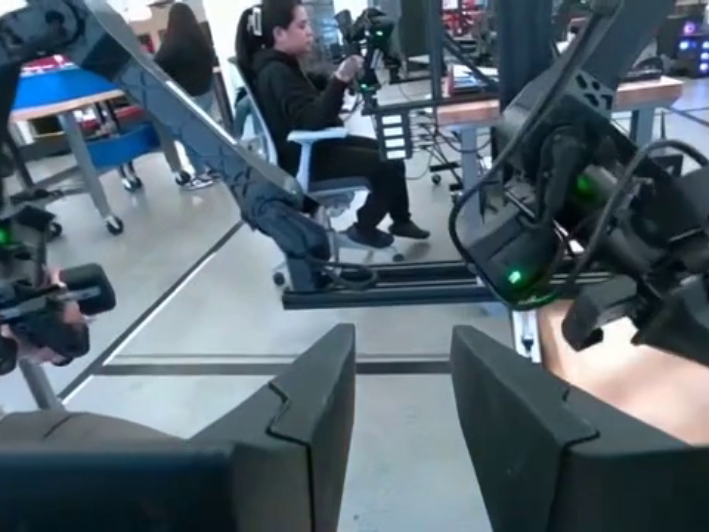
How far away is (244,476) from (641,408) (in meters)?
0.403

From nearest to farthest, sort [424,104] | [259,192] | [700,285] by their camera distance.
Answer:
[700,285]
[259,192]
[424,104]

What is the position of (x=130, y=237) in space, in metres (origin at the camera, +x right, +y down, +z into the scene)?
(-1.678, -0.217, 3.615)

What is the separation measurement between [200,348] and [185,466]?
2.222 meters

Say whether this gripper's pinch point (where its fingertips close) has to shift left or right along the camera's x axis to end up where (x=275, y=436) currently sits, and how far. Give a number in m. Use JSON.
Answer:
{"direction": "left", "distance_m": 0.022}

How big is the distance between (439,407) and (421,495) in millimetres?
332

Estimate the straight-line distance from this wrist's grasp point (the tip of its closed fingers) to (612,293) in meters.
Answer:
0.267

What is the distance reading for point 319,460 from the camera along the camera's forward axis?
65 mm

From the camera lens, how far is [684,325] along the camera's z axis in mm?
312

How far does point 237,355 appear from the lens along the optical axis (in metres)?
2.015

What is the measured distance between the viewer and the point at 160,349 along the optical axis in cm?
217.2

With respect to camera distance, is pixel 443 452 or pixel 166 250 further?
pixel 166 250

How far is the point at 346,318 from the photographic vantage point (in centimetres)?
213.2

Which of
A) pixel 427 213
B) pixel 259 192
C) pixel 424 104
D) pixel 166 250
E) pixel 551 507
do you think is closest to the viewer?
pixel 551 507

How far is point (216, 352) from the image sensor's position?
2.067m

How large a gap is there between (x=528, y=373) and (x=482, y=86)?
1835 millimetres

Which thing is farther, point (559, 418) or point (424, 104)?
point (424, 104)

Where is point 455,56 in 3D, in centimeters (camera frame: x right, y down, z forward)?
(36.1, -74.6, 169.4)

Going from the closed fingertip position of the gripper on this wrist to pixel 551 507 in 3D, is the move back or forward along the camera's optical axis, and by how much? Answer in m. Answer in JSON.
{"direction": "back", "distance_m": 0.047}

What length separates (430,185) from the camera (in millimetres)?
3285

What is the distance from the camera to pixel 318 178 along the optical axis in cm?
217.7

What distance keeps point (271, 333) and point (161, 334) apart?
1.836 ft

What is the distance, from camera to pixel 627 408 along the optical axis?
1.179 feet

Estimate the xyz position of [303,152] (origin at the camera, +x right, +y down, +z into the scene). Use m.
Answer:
(-0.222, -0.494, 2.099)

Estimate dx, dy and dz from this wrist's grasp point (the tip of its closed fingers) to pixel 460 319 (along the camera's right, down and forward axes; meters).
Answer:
(0.424, 0.204, 1.866)

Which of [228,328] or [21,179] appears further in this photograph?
[21,179]

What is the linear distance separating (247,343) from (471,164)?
3.906ft
